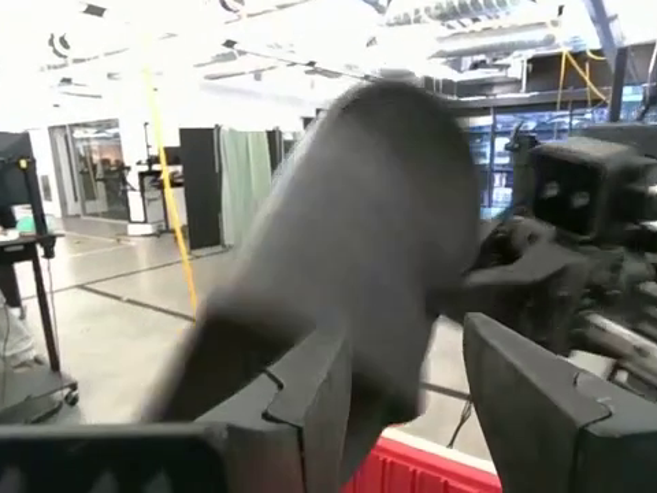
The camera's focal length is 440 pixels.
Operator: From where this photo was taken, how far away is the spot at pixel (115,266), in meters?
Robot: 5.360 m
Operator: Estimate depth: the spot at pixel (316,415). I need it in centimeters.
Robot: 6.9 cm
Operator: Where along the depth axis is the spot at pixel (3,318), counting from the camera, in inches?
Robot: 112.0 in
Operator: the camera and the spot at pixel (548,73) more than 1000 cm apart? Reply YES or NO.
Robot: NO
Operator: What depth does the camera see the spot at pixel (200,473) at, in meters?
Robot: 0.037 m
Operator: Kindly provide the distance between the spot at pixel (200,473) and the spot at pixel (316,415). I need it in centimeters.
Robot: 3.4 cm
